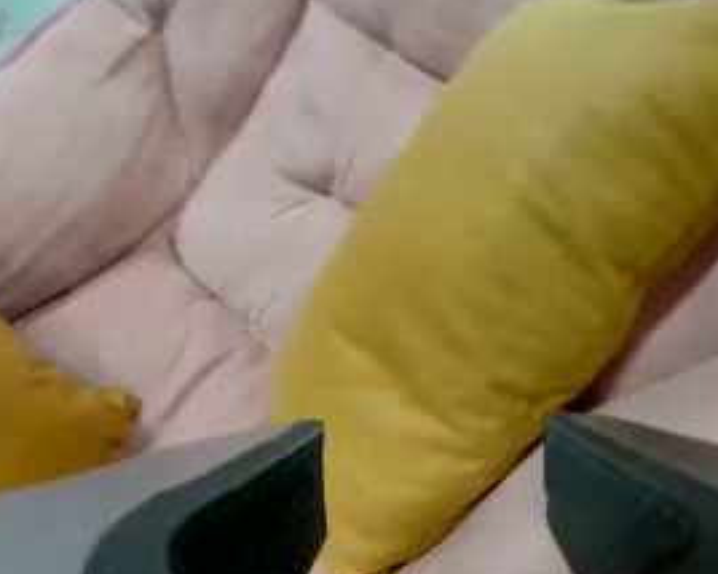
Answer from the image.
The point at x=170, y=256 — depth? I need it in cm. Maybe 41 cm.
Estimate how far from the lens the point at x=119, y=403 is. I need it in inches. About 13 in from the camera.
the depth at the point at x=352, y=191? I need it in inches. Approximately 14 in.
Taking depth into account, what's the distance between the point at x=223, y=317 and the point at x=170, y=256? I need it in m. Looks like 0.09 m.
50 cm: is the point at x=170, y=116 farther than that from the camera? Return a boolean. false
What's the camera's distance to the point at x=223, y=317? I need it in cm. The camera is 40 cm from the point at x=223, y=317.
